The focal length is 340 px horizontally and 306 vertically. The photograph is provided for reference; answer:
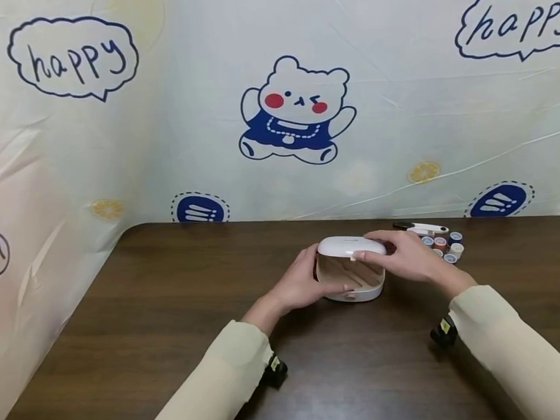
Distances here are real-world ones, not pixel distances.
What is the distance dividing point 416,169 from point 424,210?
0.463ft

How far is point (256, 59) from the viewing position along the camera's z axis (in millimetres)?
508

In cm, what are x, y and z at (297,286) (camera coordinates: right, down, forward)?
(2.7, 12.7, 51.3)

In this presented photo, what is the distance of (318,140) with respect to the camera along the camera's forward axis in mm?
603

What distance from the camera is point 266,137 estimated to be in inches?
23.91

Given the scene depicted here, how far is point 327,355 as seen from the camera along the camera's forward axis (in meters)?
0.52

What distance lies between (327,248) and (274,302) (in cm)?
14.2

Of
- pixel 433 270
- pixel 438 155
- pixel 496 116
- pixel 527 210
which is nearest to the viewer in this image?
pixel 433 270

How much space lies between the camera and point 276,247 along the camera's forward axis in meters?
0.73

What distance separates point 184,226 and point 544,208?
0.81 meters

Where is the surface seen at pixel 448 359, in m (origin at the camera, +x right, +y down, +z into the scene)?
(0.248, 0.245, 0.484)

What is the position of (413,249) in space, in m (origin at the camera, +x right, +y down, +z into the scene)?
(0.203, 0.066, 0.500)

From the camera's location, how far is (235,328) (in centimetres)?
44.7

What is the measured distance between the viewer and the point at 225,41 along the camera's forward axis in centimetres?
49.4

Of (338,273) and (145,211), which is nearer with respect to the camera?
(338,273)

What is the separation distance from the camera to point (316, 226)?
2.606ft

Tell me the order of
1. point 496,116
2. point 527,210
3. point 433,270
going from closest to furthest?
point 433,270, point 496,116, point 527,210

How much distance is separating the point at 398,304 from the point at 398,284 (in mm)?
49

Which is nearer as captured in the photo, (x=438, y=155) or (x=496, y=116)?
(x=496, y=116)

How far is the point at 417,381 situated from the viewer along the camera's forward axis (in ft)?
1.54

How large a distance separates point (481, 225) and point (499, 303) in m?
0.39

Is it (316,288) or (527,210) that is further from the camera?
(527,210)

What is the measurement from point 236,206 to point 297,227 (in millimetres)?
146
